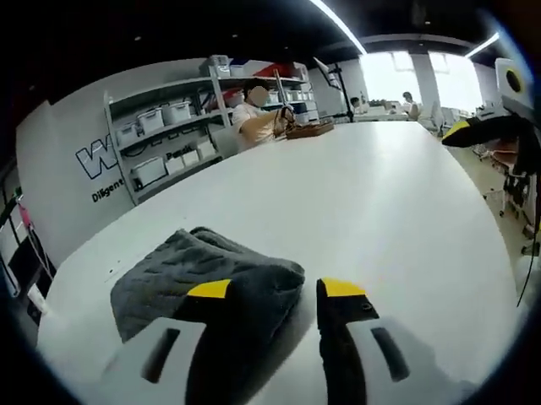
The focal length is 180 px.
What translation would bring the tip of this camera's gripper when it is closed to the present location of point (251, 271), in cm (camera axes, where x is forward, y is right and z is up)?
(1.2, -1.6, -0.4)

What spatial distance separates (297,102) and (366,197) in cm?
383.1

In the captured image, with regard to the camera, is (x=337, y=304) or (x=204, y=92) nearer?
(x=337, y=304)

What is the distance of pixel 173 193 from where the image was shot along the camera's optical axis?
68.2cm

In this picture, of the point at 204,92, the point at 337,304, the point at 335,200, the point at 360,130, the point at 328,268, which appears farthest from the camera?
the point at 204,92

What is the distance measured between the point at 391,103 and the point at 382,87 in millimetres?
2109

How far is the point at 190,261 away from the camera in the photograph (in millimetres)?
172

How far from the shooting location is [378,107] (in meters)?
2.577

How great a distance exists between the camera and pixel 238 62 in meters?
2.832

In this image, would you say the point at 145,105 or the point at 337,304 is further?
the point at 145,105

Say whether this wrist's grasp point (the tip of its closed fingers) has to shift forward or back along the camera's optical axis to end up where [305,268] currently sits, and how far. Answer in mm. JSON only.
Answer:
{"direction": "forward", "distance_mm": 61}

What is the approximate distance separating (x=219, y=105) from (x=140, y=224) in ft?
7.013

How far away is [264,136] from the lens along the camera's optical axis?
4.644 feet

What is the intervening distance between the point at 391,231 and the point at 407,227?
26 mm

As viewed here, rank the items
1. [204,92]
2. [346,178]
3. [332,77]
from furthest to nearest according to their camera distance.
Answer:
[204,92], [332,77], [346,178]

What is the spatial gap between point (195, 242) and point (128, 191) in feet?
7.726

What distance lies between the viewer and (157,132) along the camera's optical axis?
5.078 feet

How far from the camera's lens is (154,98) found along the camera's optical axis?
5.369 ft

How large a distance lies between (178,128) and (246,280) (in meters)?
2.476

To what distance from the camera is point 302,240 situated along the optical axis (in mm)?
229

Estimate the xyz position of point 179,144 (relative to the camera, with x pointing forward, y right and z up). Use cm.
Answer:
(214.7, -131.6, 83.1)

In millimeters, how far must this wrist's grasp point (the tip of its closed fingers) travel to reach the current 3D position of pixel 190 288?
80

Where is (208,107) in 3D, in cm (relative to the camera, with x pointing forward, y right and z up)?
(228.3, -99.1, 145.9)

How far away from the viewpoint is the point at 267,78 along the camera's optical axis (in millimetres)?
2731

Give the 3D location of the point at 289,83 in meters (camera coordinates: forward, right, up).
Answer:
(3.510, 0.360, 2.831)

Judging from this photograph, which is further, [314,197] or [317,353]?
[314,197]

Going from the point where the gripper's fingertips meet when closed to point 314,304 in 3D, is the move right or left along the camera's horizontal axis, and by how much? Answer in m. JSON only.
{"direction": "right", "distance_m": 0.040}
